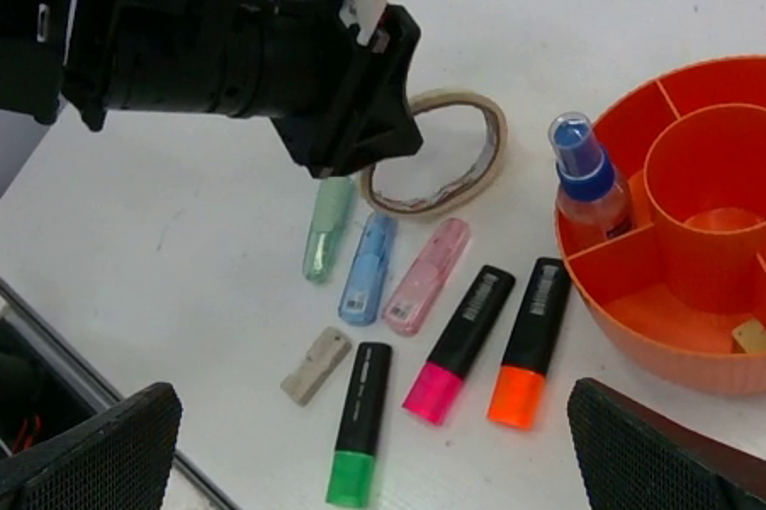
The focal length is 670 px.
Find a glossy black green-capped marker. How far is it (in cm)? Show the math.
Location: (364, 403)
Edge pixels: (347, 505), (373, 344)
Span in pixels = √((373 - 347)² + (505 - 344)²) = 163 px
Actual span ≈ 10.2 cm
Depth = focal length · actual span / span in pixels = 670 · 10.2 / 163 = 41.9 cm
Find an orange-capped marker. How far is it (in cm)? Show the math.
Location: (523, 374)
Edge pixels: (509, 426), (554, 260)
Span in pixels = √((554 - 509)² + (426 - 260)²) = 172 px
Actual span ≈ 10.4 cm
Depth = focal length · actual span / span in pixels = 670 · 10.4 / 172 = 40.5 cm
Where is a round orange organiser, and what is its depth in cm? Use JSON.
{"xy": [765, 165], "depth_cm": 29.6}
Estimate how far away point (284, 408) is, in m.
0.464
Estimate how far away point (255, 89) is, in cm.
31.2
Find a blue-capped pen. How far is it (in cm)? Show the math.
Location: (360, 298)
Edge pixels: (355, 325), (382, 214)
Span in pixels = √((382 - 355)² + (325 - 214)²) = 114 px
Actual span ≈ 8.2 cm
Depth = focal length · actual span / span in pixels = 670 · 8.2 / 114 = 48.2 cm
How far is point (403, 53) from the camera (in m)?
0.333
